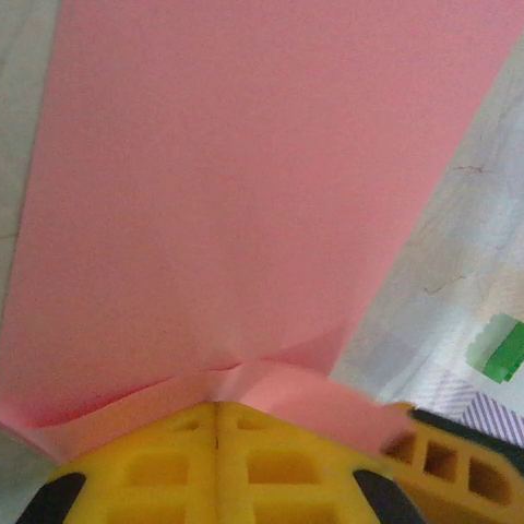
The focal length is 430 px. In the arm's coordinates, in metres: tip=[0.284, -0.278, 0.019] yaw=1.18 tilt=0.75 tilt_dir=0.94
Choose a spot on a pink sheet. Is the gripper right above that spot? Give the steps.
Pink sheet: pixel (241, 157)
Spot straight below the gripper: (207, 417)
Gap right in the image: about 0.006 m
Gap up in the image: about 0.059 m
Image right, in the arm's axes = (cos(yaw), sin(yaw)) = (cos(1.18), sin(1.18)) = (0.381, 0.925)
Image up, in the arm's axes = (-sin(yaw), cos(yaw)) = (-0.925, 0.381)
Move = gap right * image right + gap up * image up = 0.006 * (0.381, 0.925) + 0.059 * (-0.925, 0.381) = (-0.052, 0.028) m
Target = tip + move = (0.284, -0.278) + (-0.052, 0.028) = (0.232, -0.250) m
Distance to move = sqrt((-0.052)^2 + 0.028^2) = 0.059 m
Lined up (within 0.02 m)? 0.059 >= 0.02, so no
